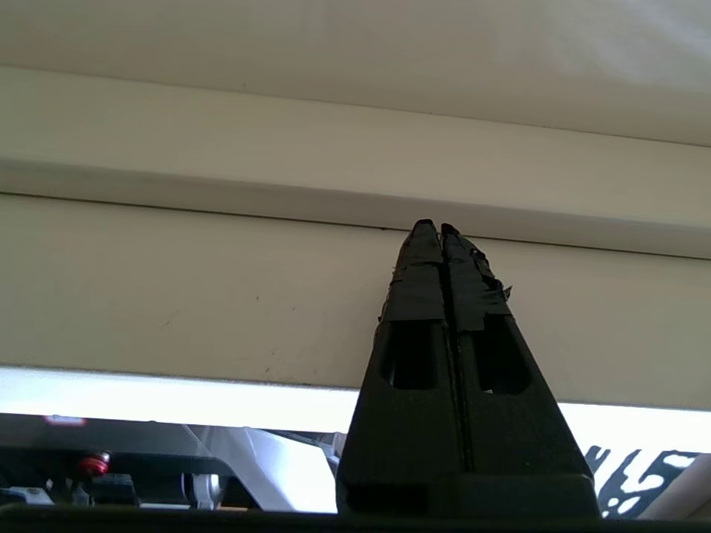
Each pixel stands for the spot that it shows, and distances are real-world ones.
The segment joining point (x=49, y=474) and point (x=21, y=473) has a length of 26 mm.
The distance between the lens and point (x=105, y=456) is 482 mm.
Point (x=21, y=473) lies at roughly 491 mm from the camera.
The camera sees point (x=74, y=470) at a depth of 489 mm.
